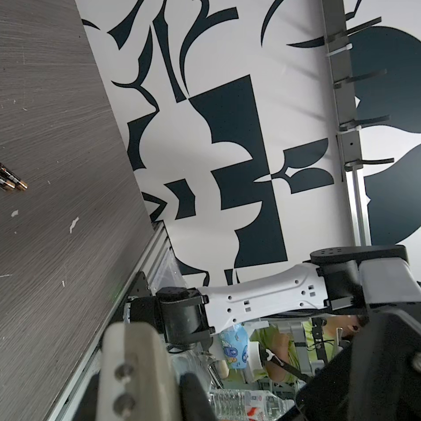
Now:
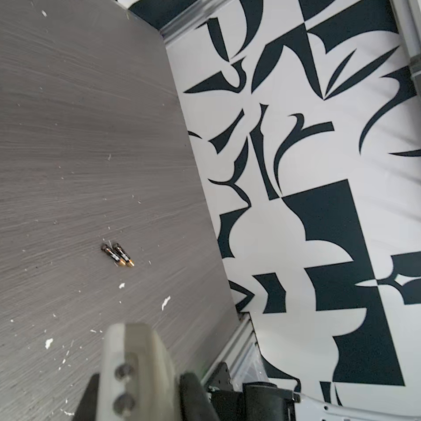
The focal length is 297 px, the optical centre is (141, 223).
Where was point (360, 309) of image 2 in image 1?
[257, 202]
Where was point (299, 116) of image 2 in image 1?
[204, 0]
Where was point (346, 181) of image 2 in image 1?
[248, 77]
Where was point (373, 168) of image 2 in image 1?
[272, 62]
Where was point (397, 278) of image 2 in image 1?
[287, 170]
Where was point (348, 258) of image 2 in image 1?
[248, 156]
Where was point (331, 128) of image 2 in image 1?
[235, 15]
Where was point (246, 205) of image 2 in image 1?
[154, 109]
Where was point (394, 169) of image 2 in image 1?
[290, 62]
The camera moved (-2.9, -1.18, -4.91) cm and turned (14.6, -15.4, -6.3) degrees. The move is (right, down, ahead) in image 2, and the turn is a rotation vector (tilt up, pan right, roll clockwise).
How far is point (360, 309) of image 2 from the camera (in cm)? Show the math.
Same point in image 1: (257, 202)
Lens distortion: small, but non-square pixels can throw off triangulation
Depth by eye ≈ 64.8 cm
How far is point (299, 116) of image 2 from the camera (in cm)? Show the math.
Same point in image 1: (204, 0)
Lens distortion: small, but non-square pixels can throw off triangulation
Depth by eye ≈ 66.1 cm
